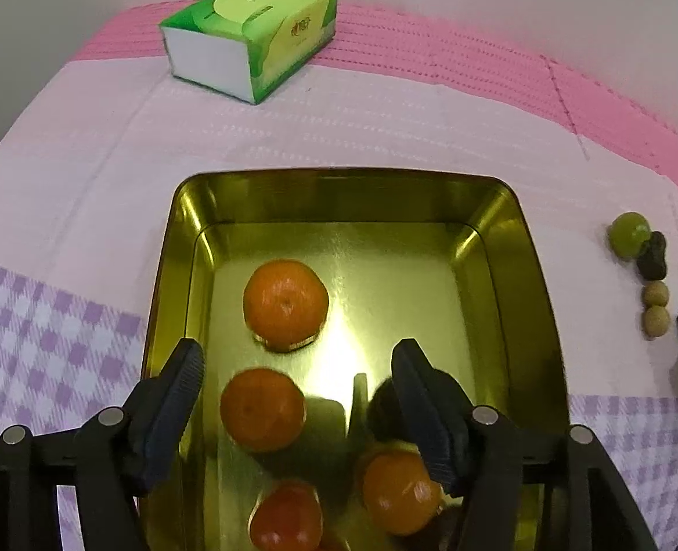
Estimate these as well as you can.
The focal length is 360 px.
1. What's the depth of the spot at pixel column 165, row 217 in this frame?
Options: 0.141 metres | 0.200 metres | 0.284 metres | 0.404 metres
0.200 metres
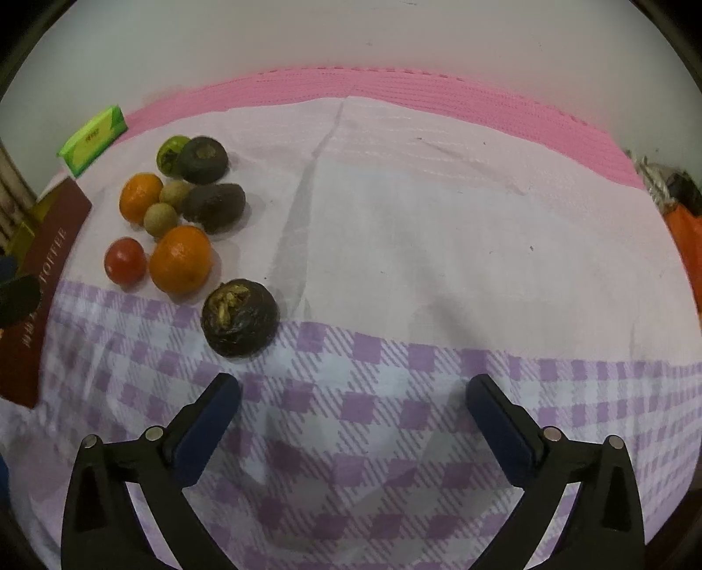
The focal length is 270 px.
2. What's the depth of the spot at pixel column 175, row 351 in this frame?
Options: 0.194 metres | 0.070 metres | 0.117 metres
0.117 metres
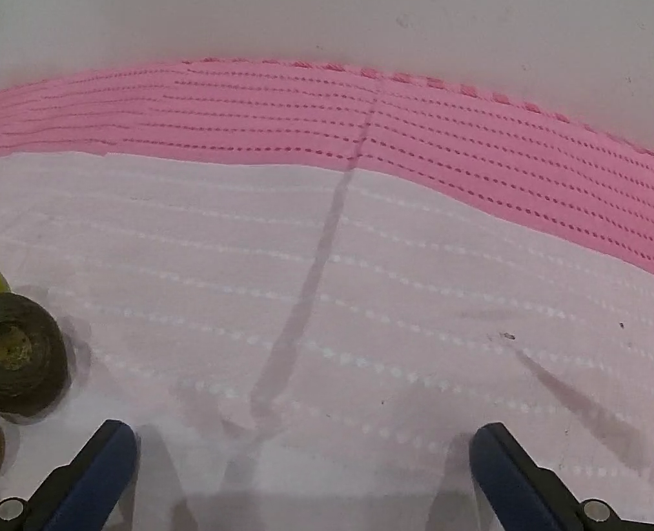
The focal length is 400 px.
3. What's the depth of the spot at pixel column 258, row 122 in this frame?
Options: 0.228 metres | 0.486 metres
0.228 metres
